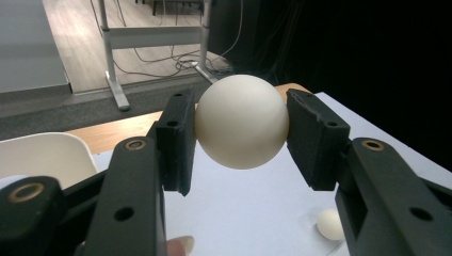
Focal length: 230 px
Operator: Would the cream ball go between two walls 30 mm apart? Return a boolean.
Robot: false
